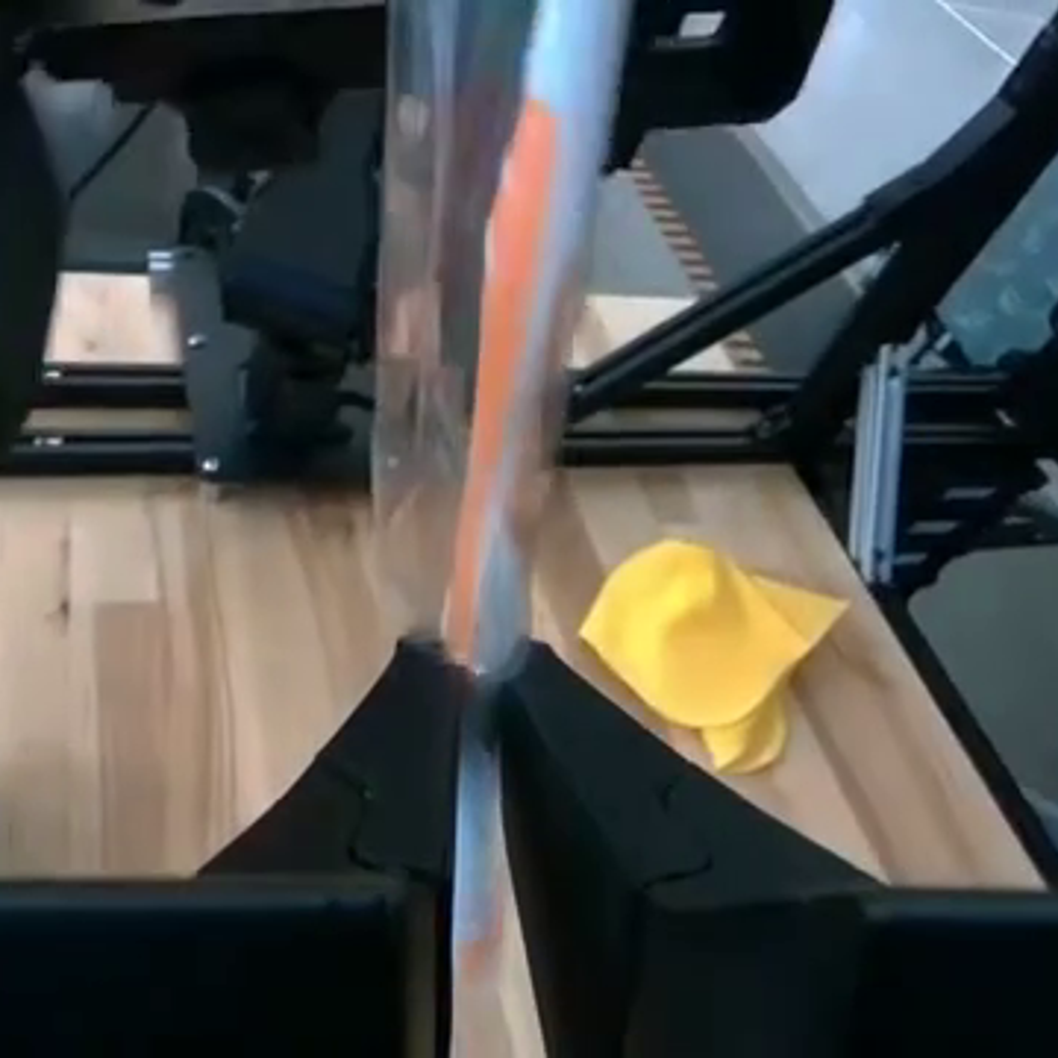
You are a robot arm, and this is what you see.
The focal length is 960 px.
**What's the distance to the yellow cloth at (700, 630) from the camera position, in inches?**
About 20.9 inches.

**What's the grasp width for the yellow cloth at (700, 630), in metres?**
Approximately 0.110 metres.

